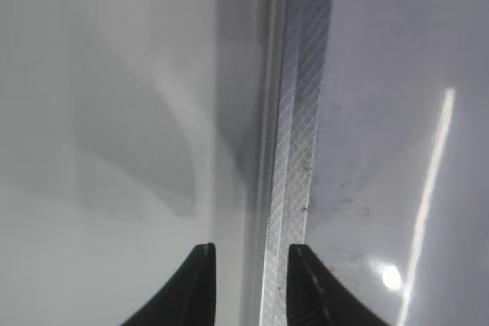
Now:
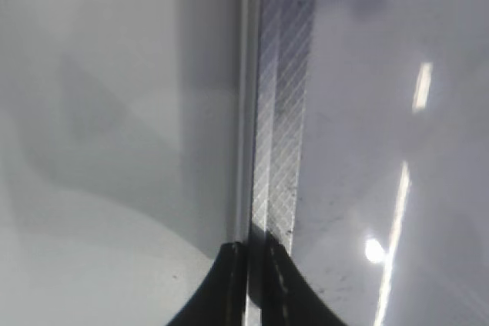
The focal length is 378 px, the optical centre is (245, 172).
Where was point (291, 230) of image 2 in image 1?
[306, 208]
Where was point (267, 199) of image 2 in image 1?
[286, 176]
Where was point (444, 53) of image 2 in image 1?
[441, 56]
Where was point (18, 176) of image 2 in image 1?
[85, 147]
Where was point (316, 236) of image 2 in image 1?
[329, 215]
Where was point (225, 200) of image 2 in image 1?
[250, 179]
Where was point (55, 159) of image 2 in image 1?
[114, 135]
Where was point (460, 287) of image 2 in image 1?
[464, 275]
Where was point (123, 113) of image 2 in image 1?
[170, 99]
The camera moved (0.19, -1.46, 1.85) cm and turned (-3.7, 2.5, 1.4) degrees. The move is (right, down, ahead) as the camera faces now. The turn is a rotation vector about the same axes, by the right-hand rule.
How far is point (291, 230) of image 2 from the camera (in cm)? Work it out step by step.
In image 1: (306, 208)
Lens distortion: small
With the camera's turn undone = (306, 208) rotated by (3.7, -2.5, -1.4) degrees = (290, 182)
Parallax in y = 182 − 230 = -48 px
Pixels from centre = 182 − 172 = 10 px
Depth = (focal length × move down − pixels from centre × move ahead) / parallax = (378 × (-1.46) − 10 × 1.85) / (-48) = (-551.88 − 18.5) / (-48) = -570.38 / (-48) = 11.9 cm
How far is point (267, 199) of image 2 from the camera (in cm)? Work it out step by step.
In image 1: (286, 176)
Lens distortion: small
With the camera's turn undone = (286, 176) rotated by (3.7, -2.5, -1.4) degrees = (269, 151)
Parallax in y = 151 − 199 = -48 px
Pixels from centre = 151 − 172 = -21 px
Depth = (focal length × move down − pixels from centre × move ahead) / parallax = (378 × (-1.46) − (-21) × 1.85) / (-48) = (-551.88 − (-38.85)) / (-48) = -513.03 / (-48) = 10.7 cm
